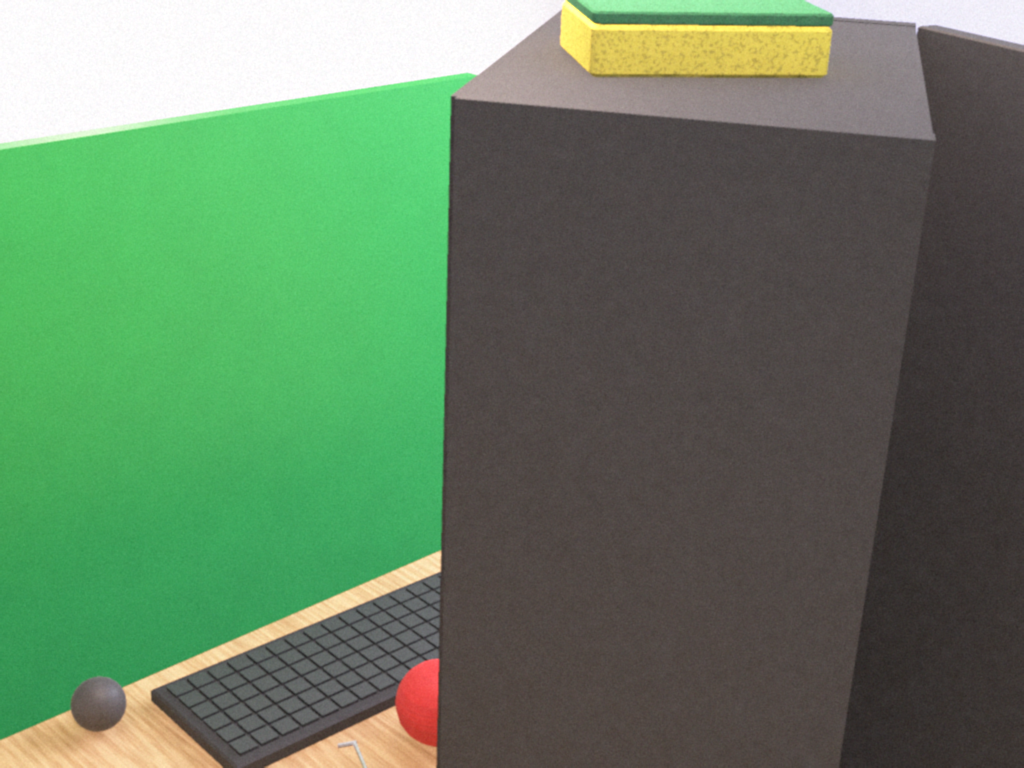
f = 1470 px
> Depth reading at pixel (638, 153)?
60.4 centimetres.
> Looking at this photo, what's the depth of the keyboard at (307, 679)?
120.9 centimetres.
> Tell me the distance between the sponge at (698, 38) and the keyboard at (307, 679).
72.2 centimetres.
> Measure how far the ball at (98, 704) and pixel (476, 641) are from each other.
53.7 centimetres.
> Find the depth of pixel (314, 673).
121.6 centimetres.
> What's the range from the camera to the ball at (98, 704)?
113.9 centimetres.
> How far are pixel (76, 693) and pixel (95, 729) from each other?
3.2 centimetres.
